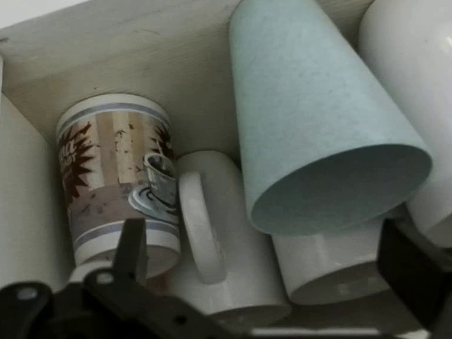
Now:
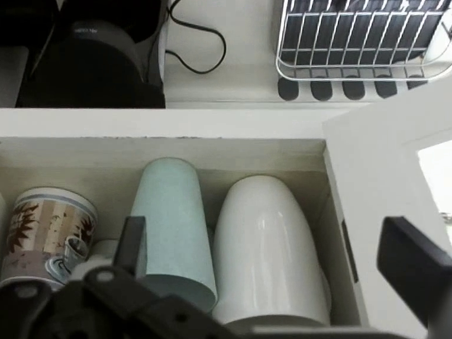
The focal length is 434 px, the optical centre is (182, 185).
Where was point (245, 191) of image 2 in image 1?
[397, 6]
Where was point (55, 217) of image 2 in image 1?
[119, 133]
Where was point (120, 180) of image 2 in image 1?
[198, 52]
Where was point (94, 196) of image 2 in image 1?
[164, 92]
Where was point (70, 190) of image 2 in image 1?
[127, 92]
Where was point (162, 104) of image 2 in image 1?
out of view
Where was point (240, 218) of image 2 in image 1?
[411, 44]
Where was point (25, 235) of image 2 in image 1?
[86, 169]
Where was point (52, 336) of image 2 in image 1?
on the gripper
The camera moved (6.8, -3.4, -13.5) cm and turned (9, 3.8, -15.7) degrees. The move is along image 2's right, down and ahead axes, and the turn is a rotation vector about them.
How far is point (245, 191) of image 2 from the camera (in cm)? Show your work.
Same point in image 1: (397, 6)
Lens distortion: small
Without the rotation = (397, 6) rotated by (-9, -3.8, 15.7) degrees = (383, 140)
Disparity in x = 383 − 245 = 138 px
Pixels from centre = 383 − 182 = 201 px
Depth = (focal length × move right − pixels from centre × move ahead) ÷ disparity = (434 × 6.8 − 201 × (-13.5)) ÷ 138 = (2951.2 − (-2713.5)) ÷ 138 = 5664.7 ÷ 138 = 41.0 cm
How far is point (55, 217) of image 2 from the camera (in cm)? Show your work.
Same point in image 1: (119, 133)
Lens distortion: small
Without the rotation = (119, 133) rotated by (-9, -3.8, 15.7) degrees = (98, 181)
Disparity in x = 98 − 55 = 43 px
Pixels from centre = 98 − 182 = -84 px
Depth = (focal length × move right − pixels from centre × move ahead) ÷ disparity = (434 × 6.8 − (-84) × (-13.5)) ÷ 43 = (2951.2 − 1134) ÷ 43 = 1817.2 ÷ 43 = 42.3 cm
